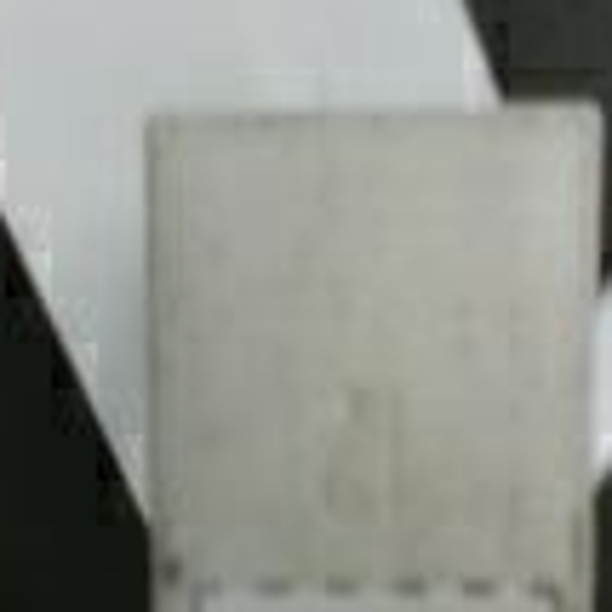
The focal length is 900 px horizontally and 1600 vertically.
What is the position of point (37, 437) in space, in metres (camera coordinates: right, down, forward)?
(-0.034, 0.009, 0.113)

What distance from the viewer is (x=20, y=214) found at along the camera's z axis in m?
0.110

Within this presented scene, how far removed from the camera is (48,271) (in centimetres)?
11.1

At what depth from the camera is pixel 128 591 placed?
0.379 ft

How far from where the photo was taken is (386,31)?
11.1 cm

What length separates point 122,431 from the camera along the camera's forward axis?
113 mm

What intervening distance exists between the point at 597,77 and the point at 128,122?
2.26 inches

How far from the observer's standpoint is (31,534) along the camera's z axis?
0.114 m

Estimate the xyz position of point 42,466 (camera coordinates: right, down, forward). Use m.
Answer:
(-0.033, 0.011, 0.113)

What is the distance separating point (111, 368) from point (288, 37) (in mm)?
32

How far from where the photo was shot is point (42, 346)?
0.112m

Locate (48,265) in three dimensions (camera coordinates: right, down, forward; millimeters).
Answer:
(-32, -3, 111)

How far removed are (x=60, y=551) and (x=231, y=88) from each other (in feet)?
0.130

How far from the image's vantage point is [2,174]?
0.359 feet

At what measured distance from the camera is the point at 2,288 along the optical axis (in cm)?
11.1
